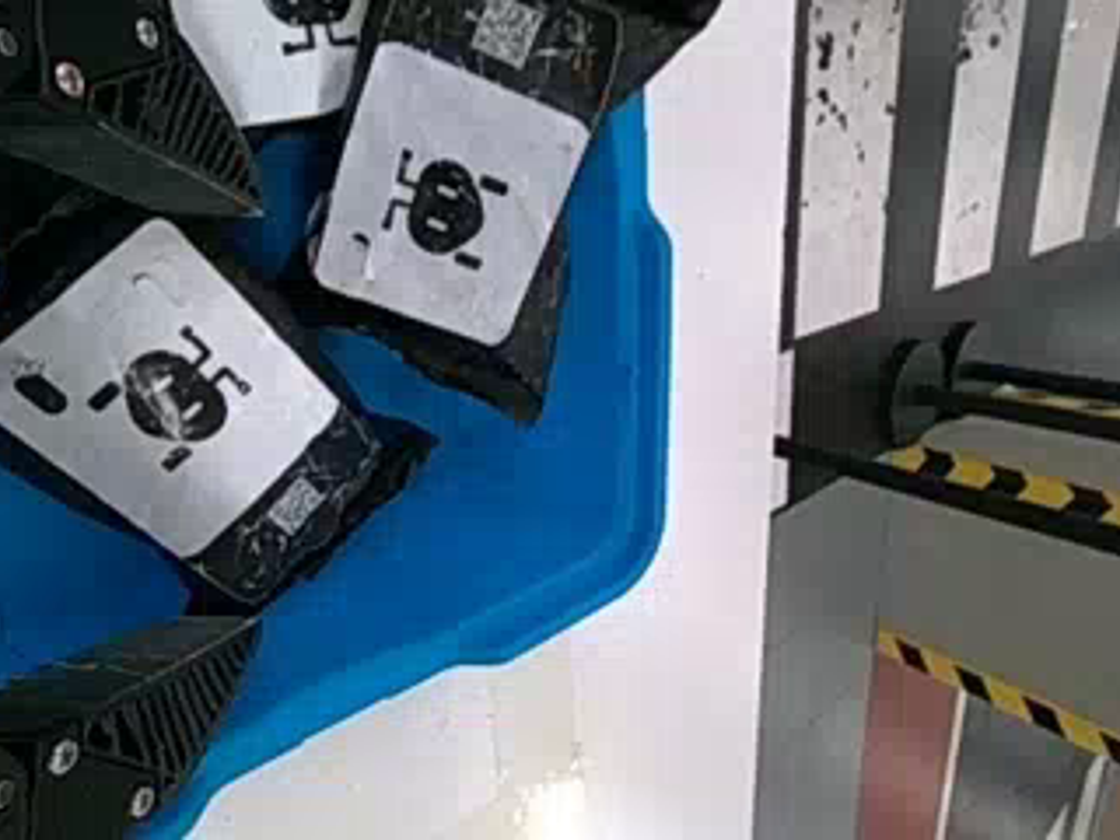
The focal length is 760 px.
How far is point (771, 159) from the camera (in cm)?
37.6
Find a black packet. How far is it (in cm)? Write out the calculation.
Pixel: (225, 456)
Opposite edges: (2, 268), (328, 554)
Size in pixels = √((328 - 2)² + (554 - 268)²) = 434 px
Physical size ≈ 10.8 cm
Depth = focal length × physical size / size in pixels = 760 × 10.8 / 434 = 18.9 cm
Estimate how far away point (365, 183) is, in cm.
19.2
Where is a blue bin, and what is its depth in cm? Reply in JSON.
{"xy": [505, 551], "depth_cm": 25.3}
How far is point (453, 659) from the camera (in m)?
0.218
